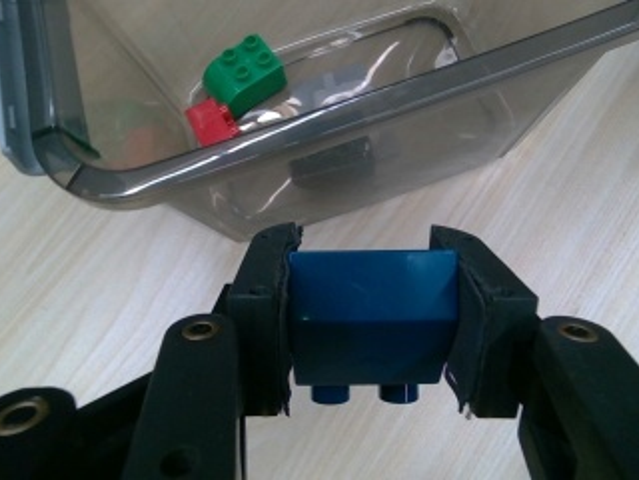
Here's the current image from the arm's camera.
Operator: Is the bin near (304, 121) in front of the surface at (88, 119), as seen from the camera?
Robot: yep
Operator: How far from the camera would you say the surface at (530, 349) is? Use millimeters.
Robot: Depth: 74 mm.
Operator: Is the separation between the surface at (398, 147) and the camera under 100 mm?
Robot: nope
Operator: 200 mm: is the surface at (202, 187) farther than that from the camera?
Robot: nope
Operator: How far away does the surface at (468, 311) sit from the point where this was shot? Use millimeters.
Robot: 82 mm or so.
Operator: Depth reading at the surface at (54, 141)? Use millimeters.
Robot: The depth is 145 mm.
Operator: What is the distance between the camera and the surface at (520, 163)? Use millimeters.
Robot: I'd estimate 258 mm.
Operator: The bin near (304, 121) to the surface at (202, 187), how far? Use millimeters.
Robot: That's roughly 39 mm.
